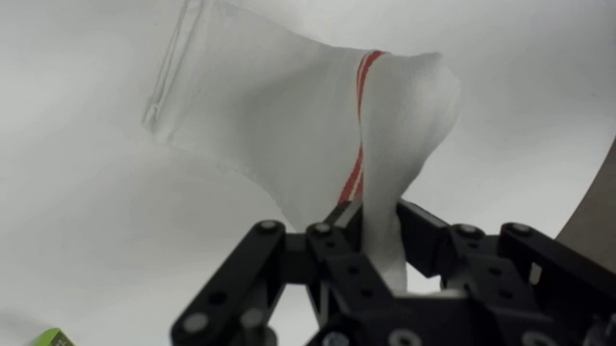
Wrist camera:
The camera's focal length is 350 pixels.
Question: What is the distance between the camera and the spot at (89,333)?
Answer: approx. 0.415m

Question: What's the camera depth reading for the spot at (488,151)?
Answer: approx. 0.399m

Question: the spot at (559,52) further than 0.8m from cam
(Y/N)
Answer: N

